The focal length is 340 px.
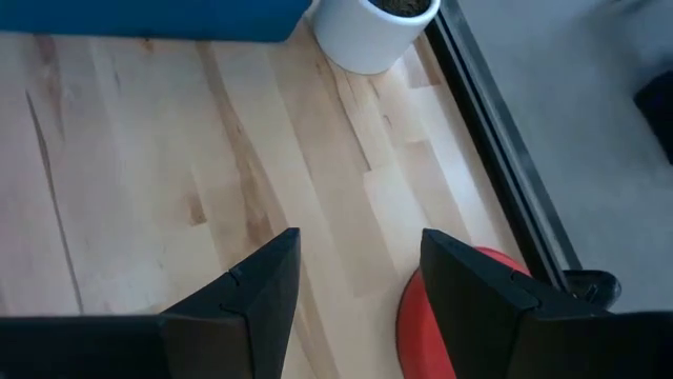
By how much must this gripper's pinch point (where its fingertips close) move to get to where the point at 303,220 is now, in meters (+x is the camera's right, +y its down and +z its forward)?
(-0.036, 0.006, 0.168)

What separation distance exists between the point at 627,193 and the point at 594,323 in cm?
253.8

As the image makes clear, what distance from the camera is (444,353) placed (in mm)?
260

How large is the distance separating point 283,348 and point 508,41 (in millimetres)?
2294

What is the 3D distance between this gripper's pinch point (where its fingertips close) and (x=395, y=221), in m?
0.201

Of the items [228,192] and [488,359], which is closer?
[488,359]

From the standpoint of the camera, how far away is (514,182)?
344 millimetres

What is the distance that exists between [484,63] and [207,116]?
1866 millimetres

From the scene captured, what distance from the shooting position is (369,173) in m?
0.308

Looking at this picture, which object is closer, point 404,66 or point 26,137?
point 26,137

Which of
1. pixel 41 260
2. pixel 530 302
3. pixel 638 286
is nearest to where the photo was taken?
pixel 530 302

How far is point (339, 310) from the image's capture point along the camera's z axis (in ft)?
0.881

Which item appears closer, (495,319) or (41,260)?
(495,319)

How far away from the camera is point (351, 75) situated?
329 millimetres

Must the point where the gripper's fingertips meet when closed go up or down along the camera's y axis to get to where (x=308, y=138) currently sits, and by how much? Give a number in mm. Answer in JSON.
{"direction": "up", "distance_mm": 63}

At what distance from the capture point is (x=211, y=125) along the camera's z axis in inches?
10.69

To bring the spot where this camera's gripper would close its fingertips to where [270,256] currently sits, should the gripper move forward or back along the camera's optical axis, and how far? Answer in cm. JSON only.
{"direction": "back", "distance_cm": 2.6}

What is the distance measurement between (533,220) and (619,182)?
7.171ft

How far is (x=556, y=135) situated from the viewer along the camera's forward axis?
6.170 ft

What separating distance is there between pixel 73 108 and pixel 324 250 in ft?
0.689

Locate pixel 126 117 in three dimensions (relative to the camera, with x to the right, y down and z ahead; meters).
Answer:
(-0.154, -0.053, 0.252)

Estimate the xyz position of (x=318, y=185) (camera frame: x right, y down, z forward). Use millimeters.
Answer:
(-14, -3, 289)

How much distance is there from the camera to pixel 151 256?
23.5 centimetres

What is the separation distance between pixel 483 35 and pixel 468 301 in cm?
215.8

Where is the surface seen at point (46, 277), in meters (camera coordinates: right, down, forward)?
(-0.180, 0.055, 0.212)

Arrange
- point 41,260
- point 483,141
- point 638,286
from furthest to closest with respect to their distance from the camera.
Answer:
point 638,286
point 483,141
point 41,260

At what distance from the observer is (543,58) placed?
201.2 cm
